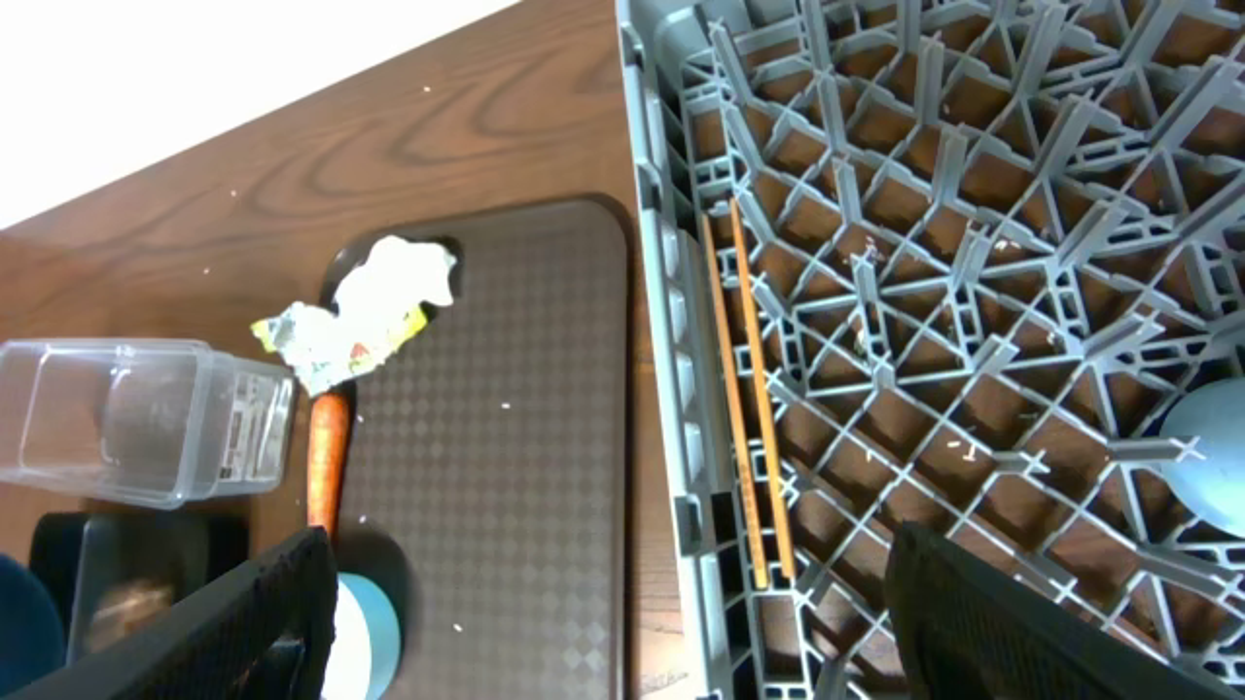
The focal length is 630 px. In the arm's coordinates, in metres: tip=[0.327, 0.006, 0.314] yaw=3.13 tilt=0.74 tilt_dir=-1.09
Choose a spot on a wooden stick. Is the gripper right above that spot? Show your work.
Wooden stick: at (707, 232)
Spot straight below the gripper: (829, 507)
Offset right in the picture ≈ -0.065 m
Offset up in the picture ≈ 0.178 m
Picture right, in the arm's axes = (cos(yaw), sin(yaw)) = (cos(3.13), sin(3.13)) = (-1.000, 0.012)
Picture up, in the arm's axes = (-sin(yaw), cos(yaw)) = (-0.012, -1.000)
Move = offset right × picture right + offset up × picture up = -0.065 × (-1.000, 0.012) + 0.178 × (-0.012, -1.000) = (0.063, -0.179) m
Target = tip + move = (0.327, 0.006) + (0.063, -0.179) = (0.390, -0.173) m
Length of the move = √(0.063² + (-0.179)²) = 0.190 m
Lined up (within 0.02 m)? 0.190 ≥ 0.02, so no
